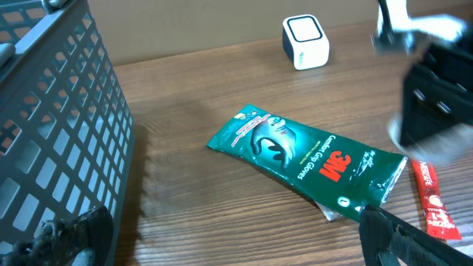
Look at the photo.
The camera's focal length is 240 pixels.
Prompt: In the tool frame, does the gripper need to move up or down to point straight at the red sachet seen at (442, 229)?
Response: down

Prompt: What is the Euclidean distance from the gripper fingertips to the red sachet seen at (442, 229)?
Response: roughly 35.1cm

